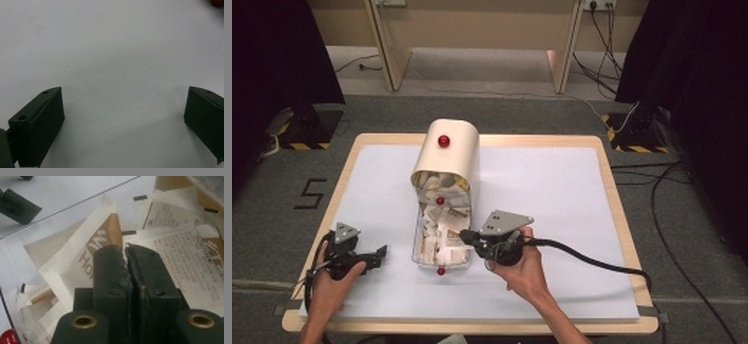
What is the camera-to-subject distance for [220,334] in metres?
0.067

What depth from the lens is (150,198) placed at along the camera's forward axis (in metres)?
0.230

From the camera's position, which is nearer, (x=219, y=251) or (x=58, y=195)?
(x=219, y=251)

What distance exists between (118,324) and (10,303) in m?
0.121

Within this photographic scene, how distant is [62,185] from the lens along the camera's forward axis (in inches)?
14.06

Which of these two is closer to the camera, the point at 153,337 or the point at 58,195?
the point at 153,337

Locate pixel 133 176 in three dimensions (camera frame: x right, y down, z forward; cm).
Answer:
(2.5, -10.1, 37.8)

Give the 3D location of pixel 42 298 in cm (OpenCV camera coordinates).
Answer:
(-4.4, 2.5, 19.8)

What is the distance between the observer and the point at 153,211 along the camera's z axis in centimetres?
21.7

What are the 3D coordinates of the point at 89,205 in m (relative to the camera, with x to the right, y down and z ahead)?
(-0.016, -0.039, 0.219)

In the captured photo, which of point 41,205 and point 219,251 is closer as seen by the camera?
point 219,251

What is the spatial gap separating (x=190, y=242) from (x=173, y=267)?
0.019 meters

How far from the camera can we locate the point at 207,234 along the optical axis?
0.671ft

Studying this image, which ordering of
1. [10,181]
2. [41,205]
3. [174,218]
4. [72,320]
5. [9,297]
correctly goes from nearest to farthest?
[72,320] < [9,297] < [174,218] < [41,205] < [10,181]

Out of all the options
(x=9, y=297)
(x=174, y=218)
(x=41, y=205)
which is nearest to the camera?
(x=9, y=297)

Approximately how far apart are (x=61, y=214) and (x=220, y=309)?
0.382 ft

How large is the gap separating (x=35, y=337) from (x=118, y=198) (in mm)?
111

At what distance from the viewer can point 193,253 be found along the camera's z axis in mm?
185

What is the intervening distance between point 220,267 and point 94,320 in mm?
136

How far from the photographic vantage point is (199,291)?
0.174 m

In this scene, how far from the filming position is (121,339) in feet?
0.260

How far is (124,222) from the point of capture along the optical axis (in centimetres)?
22.3

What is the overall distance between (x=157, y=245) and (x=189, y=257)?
0.019 m
